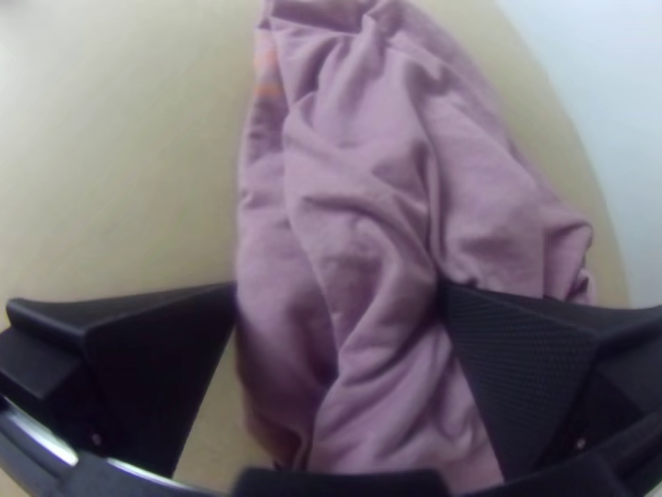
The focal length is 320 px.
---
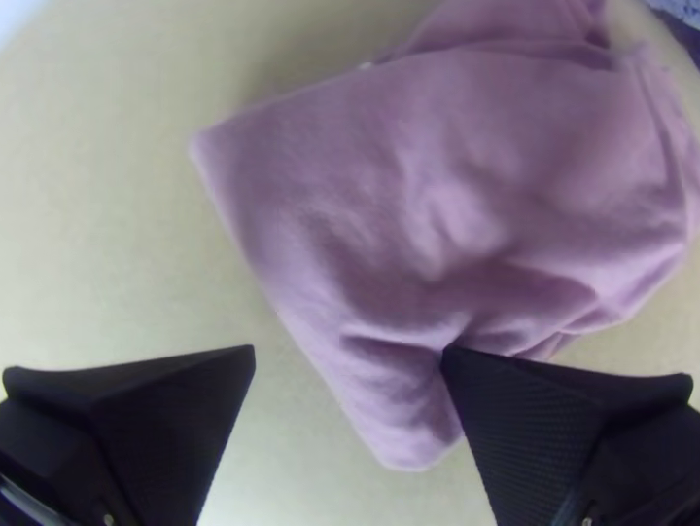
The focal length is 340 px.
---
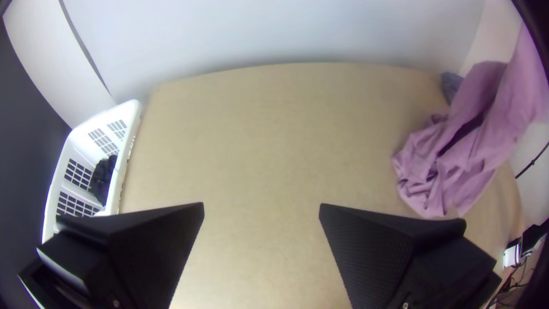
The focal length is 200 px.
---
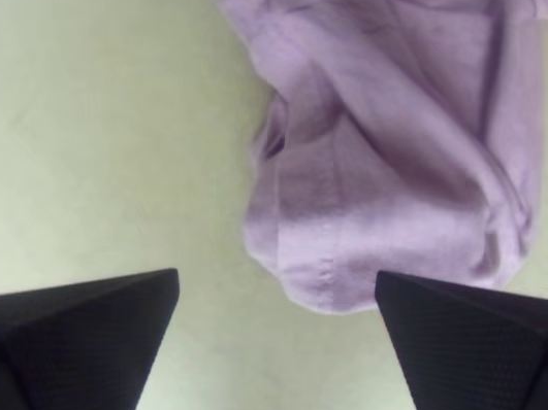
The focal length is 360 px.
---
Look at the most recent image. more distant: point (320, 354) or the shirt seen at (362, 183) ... point (320, 354)
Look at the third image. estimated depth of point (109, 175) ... 55.4 cm
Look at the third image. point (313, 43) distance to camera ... 59.7 cm
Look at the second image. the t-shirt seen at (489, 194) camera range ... 9.7 cm
